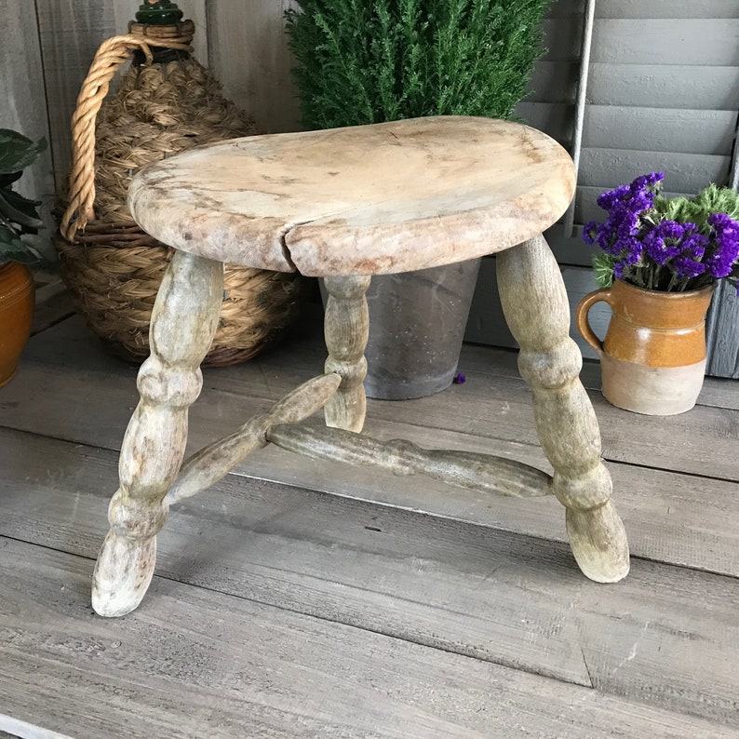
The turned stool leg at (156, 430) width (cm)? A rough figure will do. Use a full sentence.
The turned stool leg at (156, 430) has a width of 4 cm.

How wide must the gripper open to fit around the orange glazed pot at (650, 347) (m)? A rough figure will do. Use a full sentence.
Edge to edge, the orange glazed pot at (650, 347) spans 0.14 m.

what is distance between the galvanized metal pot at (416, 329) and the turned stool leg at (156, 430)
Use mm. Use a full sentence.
The galvanized metal pot at (416, 329) and the turned stool leg at (156, 430) are 398 mm apart.

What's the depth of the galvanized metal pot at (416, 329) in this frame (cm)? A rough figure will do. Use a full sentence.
From the viewpoint of this photo, the galvanized metal pot at (416, 329) is 130 cm away.

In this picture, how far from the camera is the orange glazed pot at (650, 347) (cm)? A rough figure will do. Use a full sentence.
The distance between the lens and the orange glazed pot at (650, 347) is 126 cm.

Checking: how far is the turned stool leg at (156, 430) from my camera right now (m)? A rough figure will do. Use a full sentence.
The z-distance from the camera to the turned stool leg at (156, 430) is 0.97 m.

